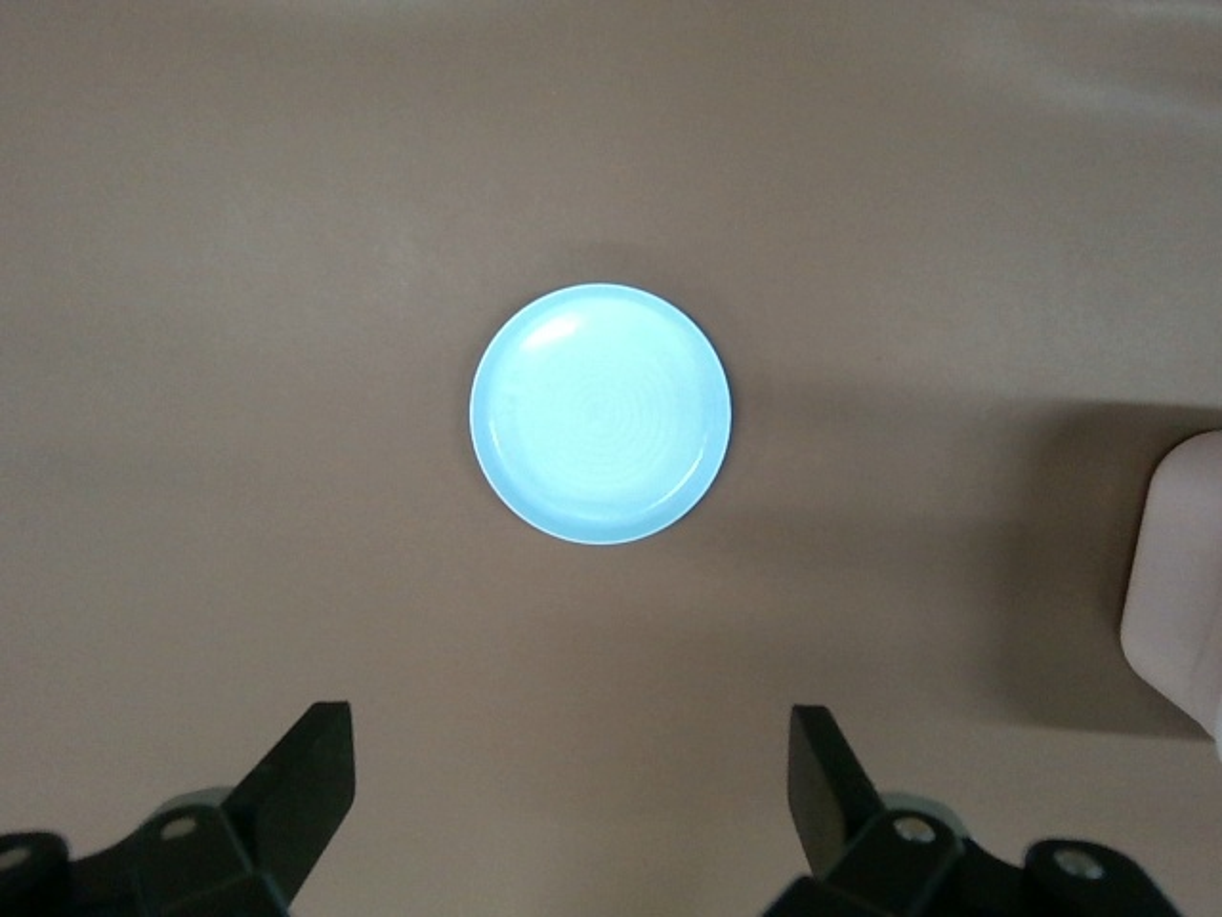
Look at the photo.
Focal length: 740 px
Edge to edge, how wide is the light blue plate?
18.6 centimeters
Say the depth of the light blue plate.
53.9 centimeters
